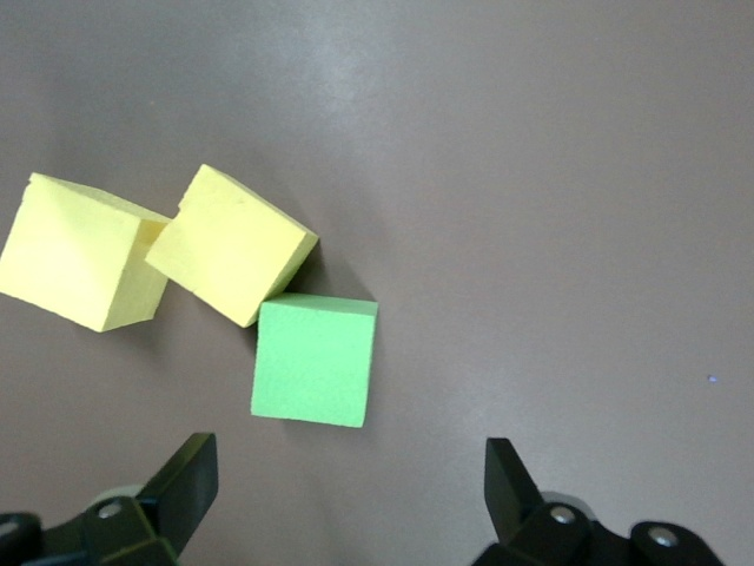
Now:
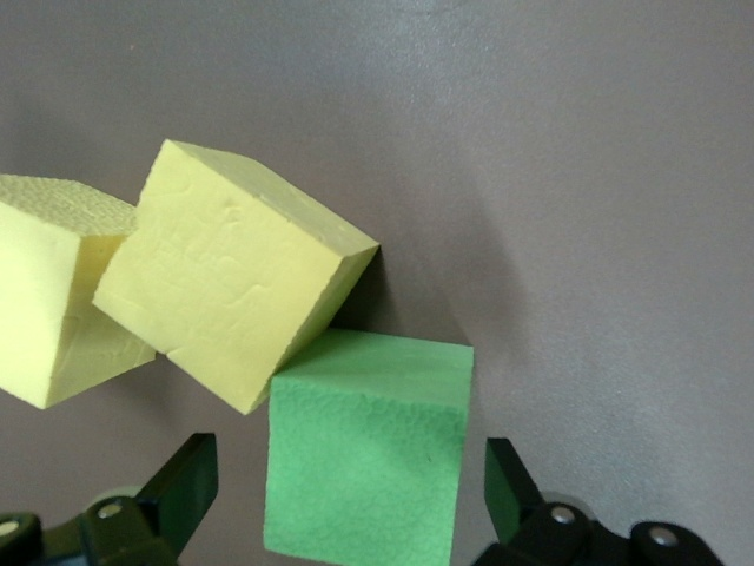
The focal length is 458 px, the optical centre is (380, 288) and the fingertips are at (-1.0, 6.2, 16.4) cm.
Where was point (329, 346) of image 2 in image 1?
[289, 296]
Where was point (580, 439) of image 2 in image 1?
[440, 354]
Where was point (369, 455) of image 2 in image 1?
[318, 347]
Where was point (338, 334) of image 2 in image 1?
[293, 293]
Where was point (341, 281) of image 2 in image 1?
[300, 252]
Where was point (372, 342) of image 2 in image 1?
[316, 297]
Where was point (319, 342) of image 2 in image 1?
[283, 295]
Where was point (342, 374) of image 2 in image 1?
[301, 304]
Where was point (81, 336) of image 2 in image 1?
[127, 286]
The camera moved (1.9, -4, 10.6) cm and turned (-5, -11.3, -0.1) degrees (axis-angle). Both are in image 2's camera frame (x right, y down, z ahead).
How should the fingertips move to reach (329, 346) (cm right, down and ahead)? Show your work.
Match in image 1: (289, 296)
Lens distortion: small
With the camera's turn undone = (289, 296) rotated by (5, 11.3, 0.1) degrees = (380, 256)
Shift in y = 256 - 346 = -90 px
Pixels from centre = 256 - 288 = -32 px
Depth = (focal length · move down - pixels from centre · move ahead) / shift = (458 · (-4) - (-32) · 10.6) / (-90) = (-1832 - (-339.2)) / (-90) = -1492.8 / (-90) = 16.6 cm
Right of the camera = (x - centre x) · depth / focal length = (329 - 380) · 16.6 / 458 = -1.8 cm
Down from the camera = (y - centre y) · depth / focal length = (346 - 288) · 16.6 / 458 = 2.1 cm
From the fingertips = (right, down, depth) - fingertips = (-1.8, 2.1, 16.6) - (-1.0, 6.2, 16.4) = (-0.8, -4.1, 0.2) cm
Between the fingers? no
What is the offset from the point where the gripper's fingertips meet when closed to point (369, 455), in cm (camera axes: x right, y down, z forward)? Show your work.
Match in image 1: (318, 347)
Lens distortion: small
With the camera's turn undone = (318, 347) rotated by (5, 11.3, 0.1) degrees = (409, 306)
Shift in y = 306 - 455 = -149 px
Pixels from centre = 306 - 288 = 18 px
Depth = (focal length · move down - pixels from centre · move ahead) / shift = (458 · (-4) - 18 · 10.6) / (-149) = (-1832 - 190.8) / (-149) = -2022.8 / (-149) = 13.6 cm
Right of the camera = (x - centre x) · depth / focal length = (369 - 380) · 13.6 / 458 = -0.3 cm
Down from the camera = (y - centre y) · depth / focal length = (455 - 288) · 13.6 / 458 = 5.0 cm
From the fingertips = (right, down, depth) - fingertips = (-0.3, 5.0, 13.6) - (-1.0, 6.2, 16.4) = (0.7, -1.2, -2.8) cm
Between the fingers? maybe
